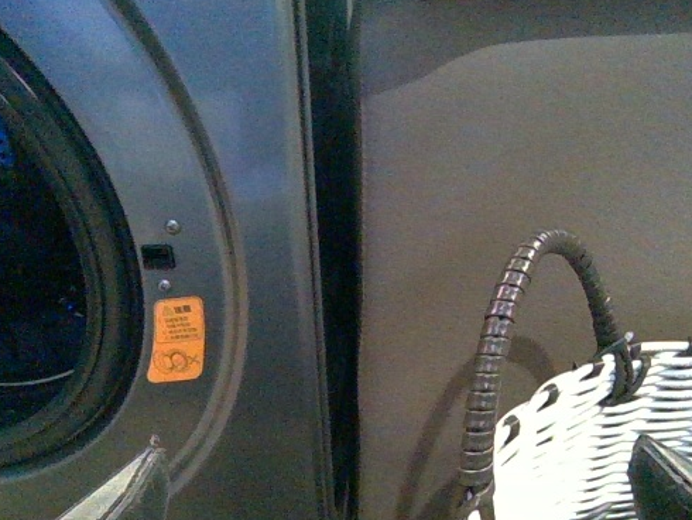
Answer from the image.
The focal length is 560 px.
**Tapping the washing machine at (105,262) on its left edge sends it which way, away from the centre or toward the centre of the image?
[1] toward the centre [2] away from the centre**
1

**Moving sideways, through which edge could the dark handle leave the frame only after the longer trip: left or right?
[1] right [2] left**
2

